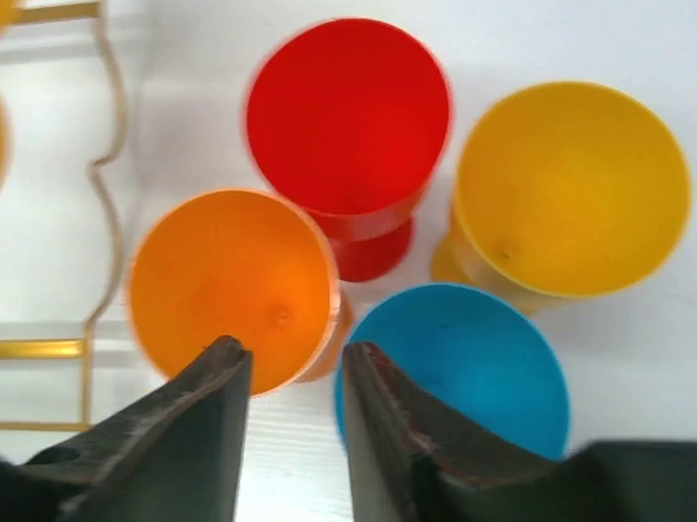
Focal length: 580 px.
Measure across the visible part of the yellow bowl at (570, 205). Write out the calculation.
True size ≈ 8.6 cm
Edges: (541, 307), (602, 86)
Size in the image = √((602 - 541)² + (307 - 86)²) = 229 px
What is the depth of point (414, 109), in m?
0.253
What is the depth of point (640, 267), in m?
0.211
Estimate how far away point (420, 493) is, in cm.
6.7
